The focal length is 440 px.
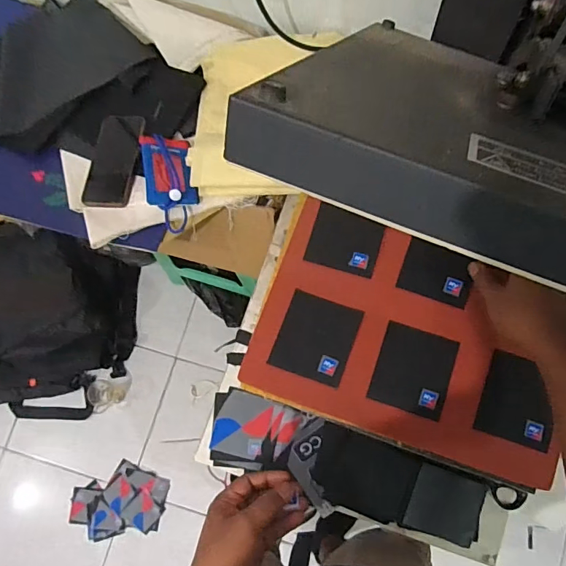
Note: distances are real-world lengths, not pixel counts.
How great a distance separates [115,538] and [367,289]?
3.626ft

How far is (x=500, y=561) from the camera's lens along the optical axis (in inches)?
42.11

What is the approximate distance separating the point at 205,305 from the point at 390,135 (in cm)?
112.0

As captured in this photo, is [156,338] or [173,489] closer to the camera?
[173,489]

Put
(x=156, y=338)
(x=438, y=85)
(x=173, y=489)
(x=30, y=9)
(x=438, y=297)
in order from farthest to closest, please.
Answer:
(x=156, y=338)
(x=173, y=489)
(x=30, y=9)
(x=438, y=297)
(x=438, y=85)

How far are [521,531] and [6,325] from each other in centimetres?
151.6

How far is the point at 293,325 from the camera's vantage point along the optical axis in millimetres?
534

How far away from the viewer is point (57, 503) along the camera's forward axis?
121.3cm

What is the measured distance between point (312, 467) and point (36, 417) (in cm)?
101.0

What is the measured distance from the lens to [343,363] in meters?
0.52

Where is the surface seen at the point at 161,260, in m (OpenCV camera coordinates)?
(-0.330, -0.055, 1.261)

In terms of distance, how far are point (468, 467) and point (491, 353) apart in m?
0.14

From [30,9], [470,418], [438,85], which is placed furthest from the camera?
[30,9]

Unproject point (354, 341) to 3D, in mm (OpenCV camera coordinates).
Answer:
(89, 74, 525)

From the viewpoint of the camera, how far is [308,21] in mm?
778

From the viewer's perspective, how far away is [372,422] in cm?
49.7

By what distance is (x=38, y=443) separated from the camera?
1258 mm

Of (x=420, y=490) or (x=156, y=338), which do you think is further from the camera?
(x=156, y=338)

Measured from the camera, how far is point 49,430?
1266 mm

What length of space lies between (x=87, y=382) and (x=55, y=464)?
243 millimetres

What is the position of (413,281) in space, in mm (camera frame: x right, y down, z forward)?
(163, 0, 539)

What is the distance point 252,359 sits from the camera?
526mm
